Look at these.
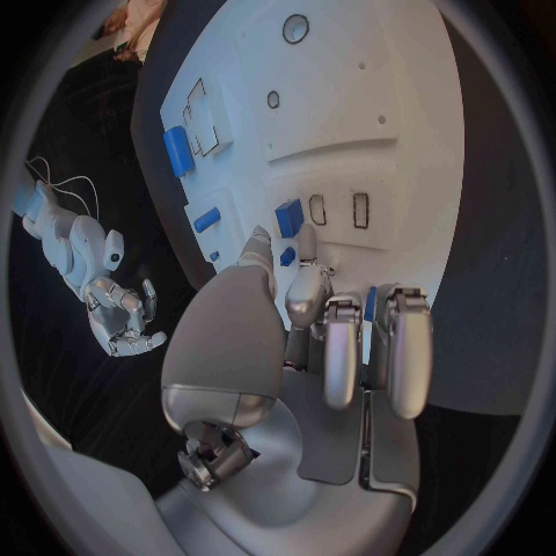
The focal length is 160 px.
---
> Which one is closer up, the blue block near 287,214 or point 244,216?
blue block near 287,214
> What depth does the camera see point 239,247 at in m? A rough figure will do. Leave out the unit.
0.23
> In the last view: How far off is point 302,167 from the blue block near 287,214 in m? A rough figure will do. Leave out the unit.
0.04
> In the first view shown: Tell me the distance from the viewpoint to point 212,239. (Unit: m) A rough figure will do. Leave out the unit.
0.26
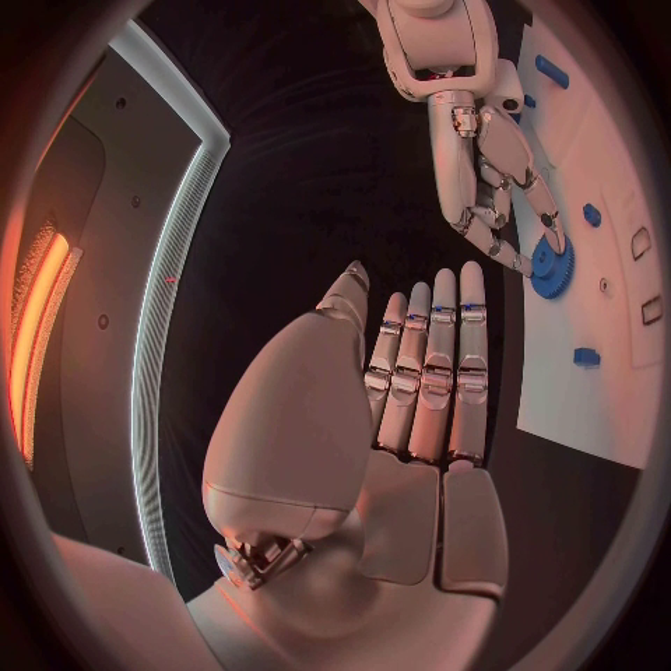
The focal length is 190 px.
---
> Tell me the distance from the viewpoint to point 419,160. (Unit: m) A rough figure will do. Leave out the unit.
0.65
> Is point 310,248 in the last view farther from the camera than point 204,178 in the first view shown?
yes
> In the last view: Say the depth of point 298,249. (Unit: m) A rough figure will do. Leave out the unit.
0.74
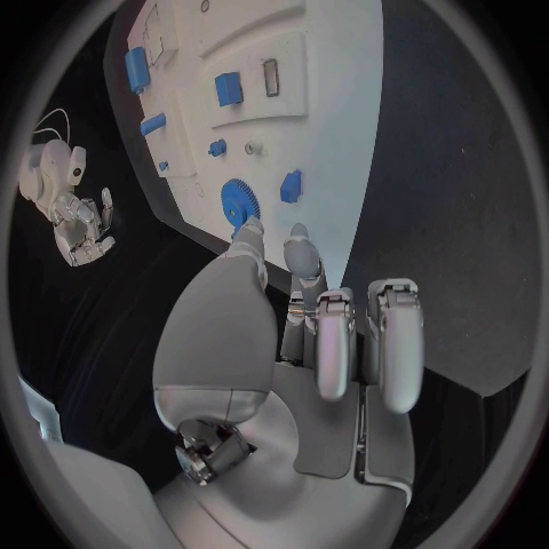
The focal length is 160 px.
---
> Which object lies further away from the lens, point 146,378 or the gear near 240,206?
point 146,378
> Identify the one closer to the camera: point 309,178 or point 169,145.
point 309,178
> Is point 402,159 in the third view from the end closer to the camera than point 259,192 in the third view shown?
yes
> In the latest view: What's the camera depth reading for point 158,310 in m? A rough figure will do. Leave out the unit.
0.65
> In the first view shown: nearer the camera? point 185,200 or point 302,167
point 302,167
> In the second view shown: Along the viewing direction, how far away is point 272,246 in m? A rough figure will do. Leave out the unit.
0.78
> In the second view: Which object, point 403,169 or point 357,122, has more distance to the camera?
point 357,122
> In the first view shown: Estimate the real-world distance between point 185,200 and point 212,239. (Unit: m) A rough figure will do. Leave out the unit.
0.12
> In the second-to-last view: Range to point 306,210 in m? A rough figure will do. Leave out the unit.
0.76
